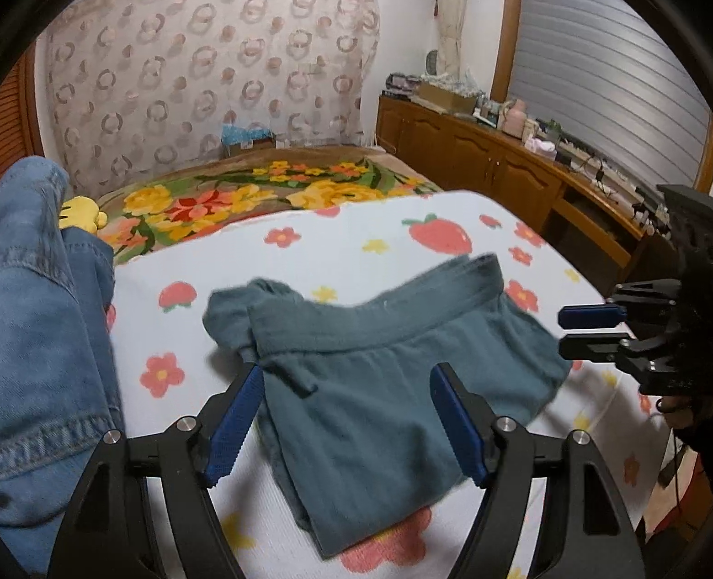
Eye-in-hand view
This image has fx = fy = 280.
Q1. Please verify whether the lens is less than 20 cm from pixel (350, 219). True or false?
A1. false

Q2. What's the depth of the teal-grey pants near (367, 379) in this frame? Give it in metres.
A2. 0.148

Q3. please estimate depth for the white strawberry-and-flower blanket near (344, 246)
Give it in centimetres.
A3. 26.0

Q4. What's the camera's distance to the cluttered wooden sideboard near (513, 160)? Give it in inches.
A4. 43.4

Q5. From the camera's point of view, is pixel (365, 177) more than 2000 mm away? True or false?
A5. false

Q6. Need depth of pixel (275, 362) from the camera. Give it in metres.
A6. 0.137

